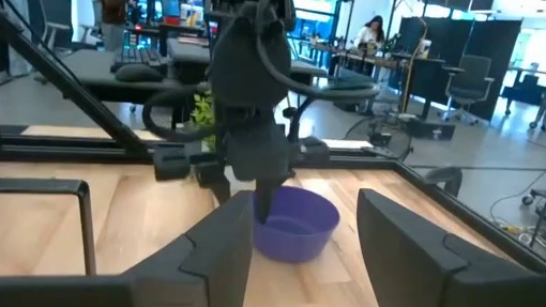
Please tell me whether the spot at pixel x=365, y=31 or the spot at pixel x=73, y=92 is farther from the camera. In terms of distance to the camera, between the spot at pixel x=365, y=31 and the spot at pixel x=73, y=92 the larger belongs to the spot at pixel x=365, y=31.
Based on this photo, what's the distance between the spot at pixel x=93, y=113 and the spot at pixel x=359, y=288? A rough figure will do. The segment joining the spot at pixel x=93, y=113 and the spot at pixel x=359, y=288 has a length of 480 millimeters.
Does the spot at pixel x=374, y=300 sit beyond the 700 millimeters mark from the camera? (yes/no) No
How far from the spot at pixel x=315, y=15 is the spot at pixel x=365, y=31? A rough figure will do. The distance separating the spot at pixel x=365, y=31 and the spot at pixel x=315, y=15 is roughly 735 millimeters.
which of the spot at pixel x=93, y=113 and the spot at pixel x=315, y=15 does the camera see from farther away Of the spot at pixel x=93, y=113 and the spot at pixel x=315, y=15, the more distant from the viewpoint is the spot at pixel x=315, y=15.
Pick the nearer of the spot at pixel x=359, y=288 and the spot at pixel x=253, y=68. Of the spot at pixel x=359, y=288 and the spot at pixel x=253, y=68, the one in front from the camera's view is the spot at pixel x=253, y=68.
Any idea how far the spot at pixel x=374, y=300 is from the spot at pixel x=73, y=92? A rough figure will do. A straight line from the spot at pixel x=374, y=300 to the spot at pixel x=73, y=92 would be 528 millimeters long.
